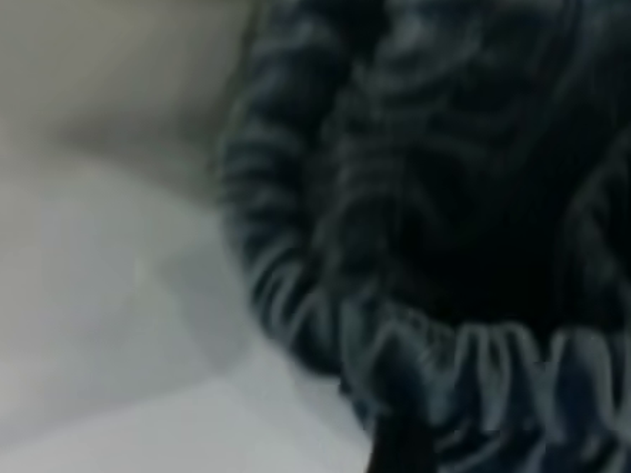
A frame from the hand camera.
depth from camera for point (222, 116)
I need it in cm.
Looks like 14.5 centimetres.
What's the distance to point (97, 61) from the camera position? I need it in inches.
4.9 inches from the camera.
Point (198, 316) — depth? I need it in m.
It's roughly 0.159 metres from the lens.
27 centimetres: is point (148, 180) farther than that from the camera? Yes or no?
No.
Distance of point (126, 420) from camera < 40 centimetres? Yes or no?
Yes.
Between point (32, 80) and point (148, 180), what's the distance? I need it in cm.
About 2.5 centimetres, straight-line.
